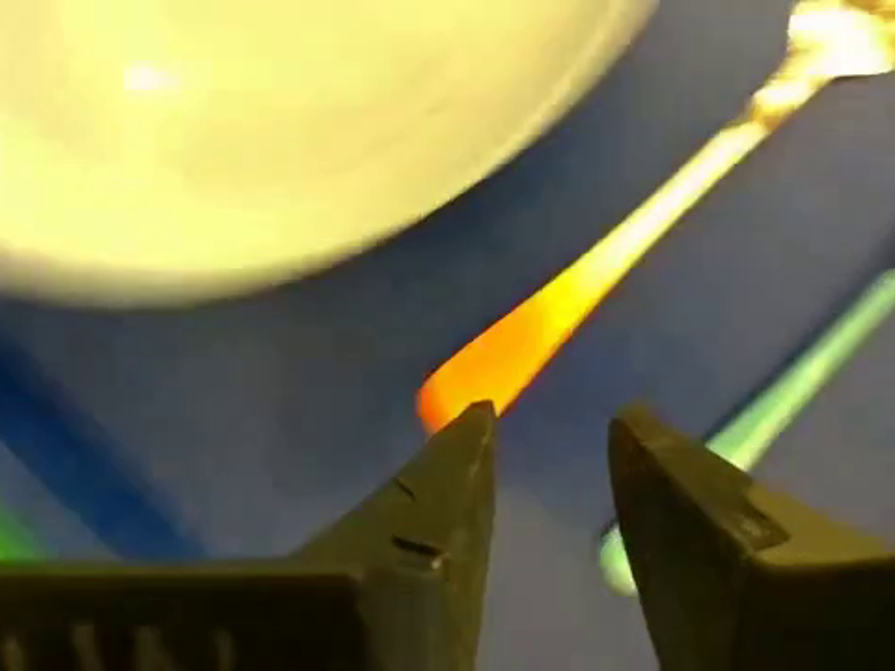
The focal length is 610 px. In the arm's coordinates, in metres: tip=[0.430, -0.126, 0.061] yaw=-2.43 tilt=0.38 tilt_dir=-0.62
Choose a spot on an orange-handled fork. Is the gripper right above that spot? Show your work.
Orange-handled fork: at (549, 327)
Going straight down, the gripper lands at: (564, 404)
Offset right in the image ~ -0.005 m
Offset up in the image ~ 0.020 m
Image right, in the arm's axes = (cos(yaw), sin(yaw)) = (cos(-2.43), sin(-2.43)) = (-0.757, -0.653)
Image up, in the arm's axes = (-sin(yaw), cos(yaw)) = (0.653, -0.757)
Move = offset right * image right + offset up * image up = -0.005 * (-0.757, -0.653) + 0.020 * (0.653, -0.757) = (0.017, -0.012) m
Goal = tip + move = (0.430, -0.126) + (0.017, -0.012) = (0.447, -0.138) m
Length of the move = sqrt(0.017**2 + (-0.012)**2) = 0.021 m
Lined up (within 0.02 m)? 0.021 >= 0.02, so no
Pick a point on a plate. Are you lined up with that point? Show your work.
Plate: at (250, 129)
Going straight down, the gripper lands at: (564, 404)
Offset right in the image ~ -0.085 m
Offset up in the image ~ 0.075 m
Image right, in the arm's axes = (cos(yaw), sin(yaw)) = (cos(-2.43), sin(-2.43)) = (-0.757, -0.653)
Image up, in the arm's axes = (-sin(yaw), cos(yaw)) = (0.653, -0.757)
Move = offset right * image right + offset up * image up = -0.085 * (-0.757, -0.653) + 0.075 * (0.653, -0.757) = (0.113, -0.001) m
Goal = tip + move = (0.430, -0.126) + (0.113, -0.001) = (0.543, -0.127) m
Length of the move = sqrt(0.113**2 + (-0.001)**2) = 0.113 m
Lined up (within 0.02 m)? 0.113 >= 0.02, so no
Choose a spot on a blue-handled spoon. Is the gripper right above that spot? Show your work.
Blue-handled spoon: at (810, 373)
Going straight down, the gripper lands at: (564, 404)
Offset right in the image ~ 0.064 m
Offset up in the image ~ 0.008 m
Image right, in the arm's axes = (cos(yaw), sin(yaw)) = (cos(-2.43), sin(-2.43)) = (-0.757, -0.653)
Image up, in the arm's axes = (-sin(yaw), cos(yaw)) = (0.653, -0.757)
Move = offset right * image right + offset up * image up = 0.064 * (-0.757, -0.653) + 0.008 * (0.653, -0.757) = (-0.043, -0.048) m
Goal = tip + move = (0.430, -0.126) + (-0.043, -0.048) = (0.387, -0.174) m
Length of the move = sqrt((-0.043)**2 + (-0.048)**2) = 0.064 m
Lined up (within 0.02 m)? 0.064 >= 0.02, so no
